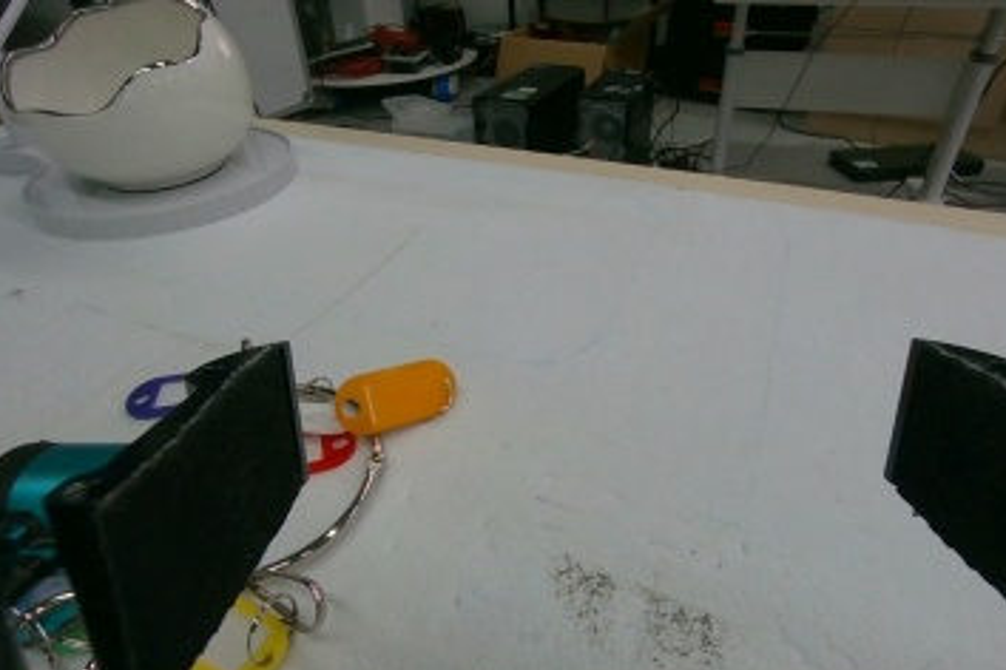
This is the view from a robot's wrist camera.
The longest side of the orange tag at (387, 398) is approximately 44 mm.
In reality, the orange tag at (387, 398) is 20 mm wide.
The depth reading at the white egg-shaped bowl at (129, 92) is 332 mm.
